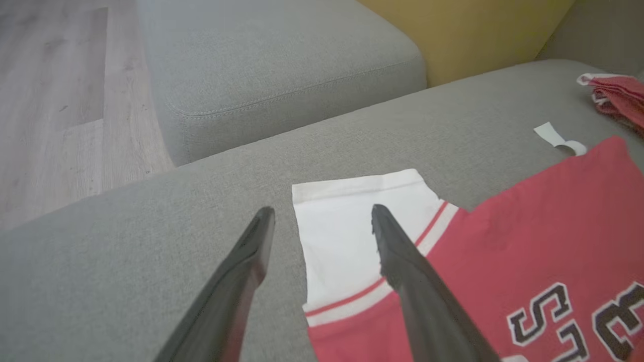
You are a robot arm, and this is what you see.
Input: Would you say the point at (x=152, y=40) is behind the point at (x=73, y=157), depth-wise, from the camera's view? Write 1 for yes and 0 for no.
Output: 0
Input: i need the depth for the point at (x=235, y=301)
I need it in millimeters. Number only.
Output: 65
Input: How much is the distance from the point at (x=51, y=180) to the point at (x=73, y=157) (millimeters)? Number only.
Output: 96
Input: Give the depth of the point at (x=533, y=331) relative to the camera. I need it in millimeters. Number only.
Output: 179
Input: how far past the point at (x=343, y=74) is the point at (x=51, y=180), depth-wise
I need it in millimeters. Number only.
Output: 249
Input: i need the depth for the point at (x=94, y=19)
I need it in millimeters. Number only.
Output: 1365
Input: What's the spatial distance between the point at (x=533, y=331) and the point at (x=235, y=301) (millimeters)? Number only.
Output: 231
